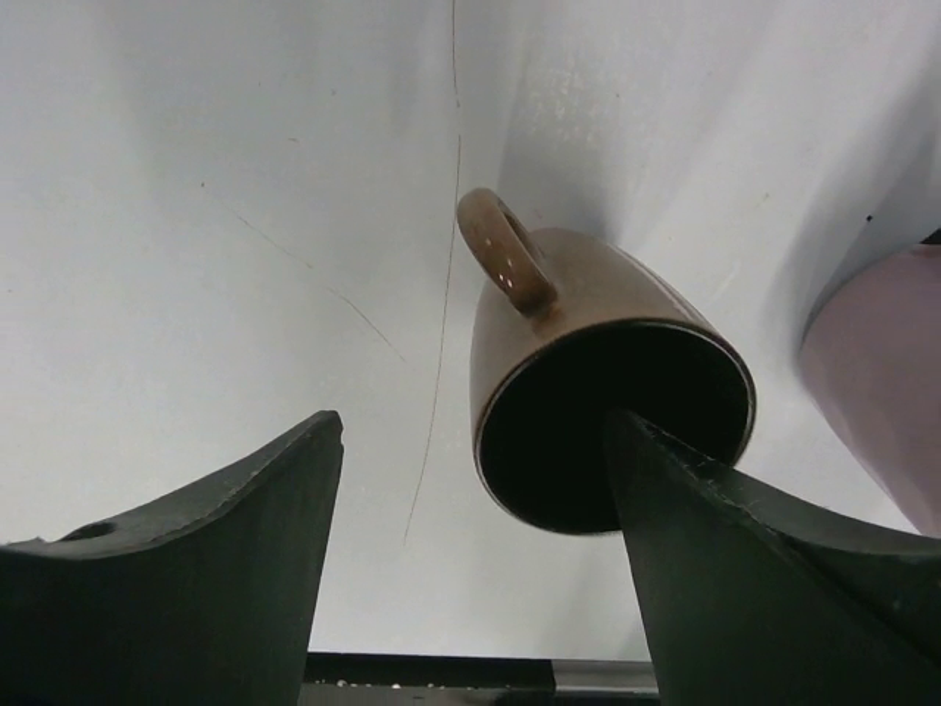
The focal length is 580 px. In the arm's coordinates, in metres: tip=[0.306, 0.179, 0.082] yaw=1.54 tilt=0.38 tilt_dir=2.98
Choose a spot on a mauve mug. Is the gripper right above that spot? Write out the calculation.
Mauve mug: at (871, 352)
Going straight down, the gripper lands at: (472, 421)
Offset right in the image ~ 0.134 m
Offset up in the image ~ -0.006 m (measured parallel to the ground, though from here the point appears above the landing spot)
Image right, in the arm's axes = (cos(yaw), sin(yaw)) = (cos(1.54), sin(1.54)) = (0.031, 1.000)
Image up, in the arm's axes = (-sin(yaw), cos(yaw)) = (-1.000, 0.031)
Move = offset right * image right + offset up * image up = 0.134 * (0.031, 1.000) + (-0.006) * (-1.000, 0.031) = (0.010, 0.134) m
Target = tip + move = (0.306, 0.179) + (0.010, 0.134) = (0.316, 0.313) m
Length of the move = sqrt(0.010**2 + 0.134**2) = 0.134 m
Lined up (within 0.02 m)? 0.134 >= 0.02, so no
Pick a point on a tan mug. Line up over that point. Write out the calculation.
Tan mug: at (582, 334)
Going straight down, the gripper lands at: (472, 421)
Offset right in the image ~ 0.022 m
Offset up in the image ~ 0.033 m
Image right, in the arm's axes = (cos(yaw), sin(yaw)) = (cos(1.54), sin(1.54)) = (0.031, 1.000)
Image up, in the arm's axes = (-sin(yaw), cos(yaw)) = (-1.000, 0.031)
Move = offset right * image right + offset up * image up = 0.022 * (0.031, 1.000) + 0.033 * (-1.000, 0.031) = (-0.032, 0.023) m
Target = tip + move = (0.306, 0.179) + (-0.032, 0.023) = (0.274, 0.202) m
Length of the move = sqrt((-0.032)**2 + 0.023**2) = 0.039 m
Lined up to begin with (within 0.02 m)? 0.039 >= 0.02, so no
